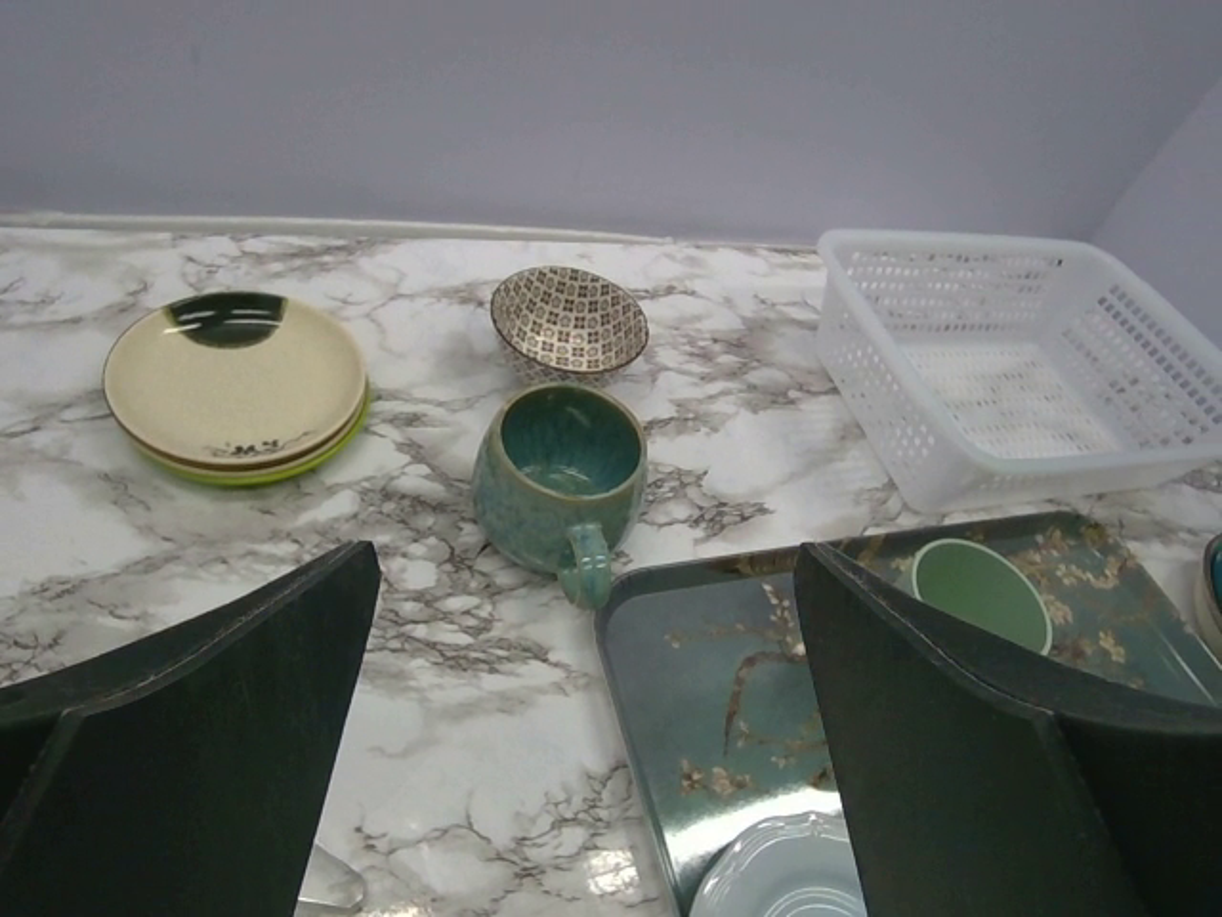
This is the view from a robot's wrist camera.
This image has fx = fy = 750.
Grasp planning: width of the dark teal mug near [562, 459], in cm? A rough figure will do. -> about 10 cm
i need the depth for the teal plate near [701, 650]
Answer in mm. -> about 458 mm
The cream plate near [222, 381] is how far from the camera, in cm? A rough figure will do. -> about 49 cm
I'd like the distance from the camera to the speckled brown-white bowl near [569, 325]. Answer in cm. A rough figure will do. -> about 60 cm
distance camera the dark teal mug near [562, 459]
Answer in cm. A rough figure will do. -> about 50 cm
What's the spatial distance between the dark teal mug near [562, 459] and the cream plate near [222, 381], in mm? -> about 229 mm
